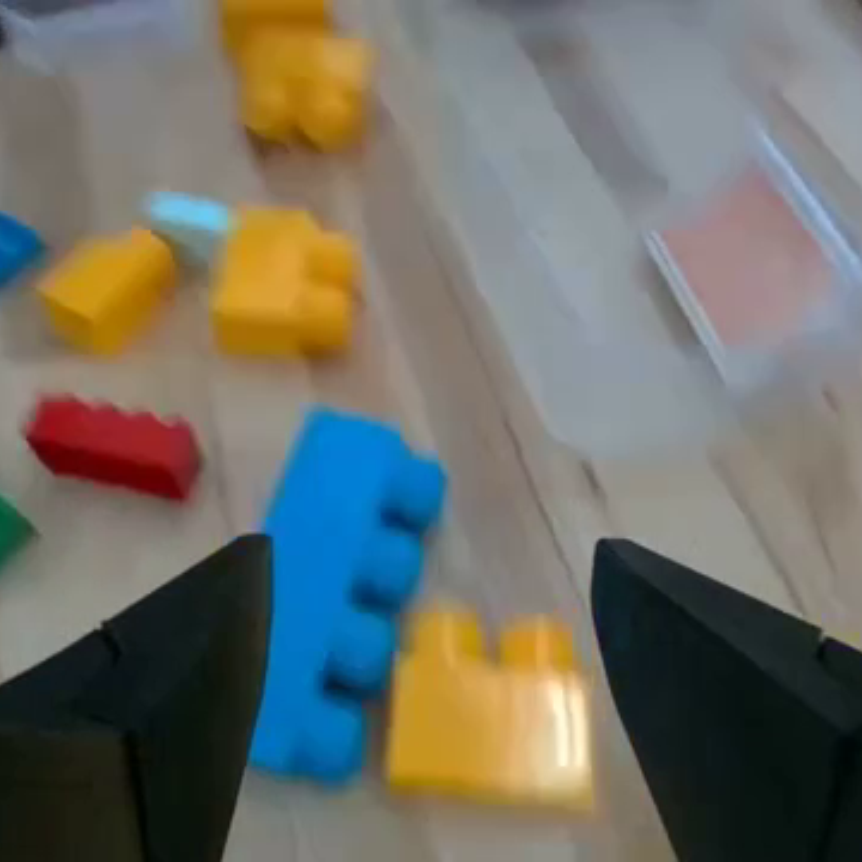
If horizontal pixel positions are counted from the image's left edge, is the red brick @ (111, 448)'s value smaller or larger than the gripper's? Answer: Smaller
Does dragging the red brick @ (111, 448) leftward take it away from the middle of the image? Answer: Yes
